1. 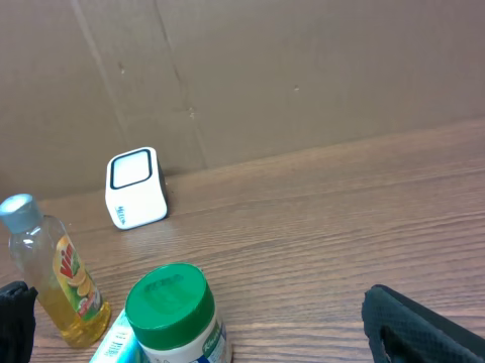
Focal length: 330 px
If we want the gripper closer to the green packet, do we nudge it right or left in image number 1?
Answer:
left
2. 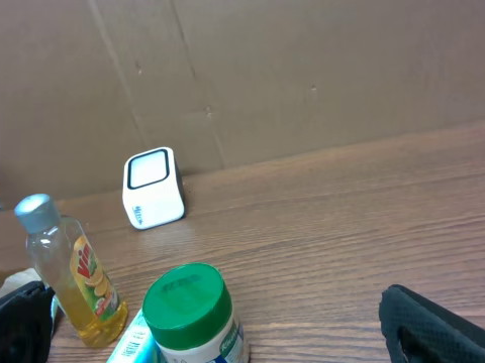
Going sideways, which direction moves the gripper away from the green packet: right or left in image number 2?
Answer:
right
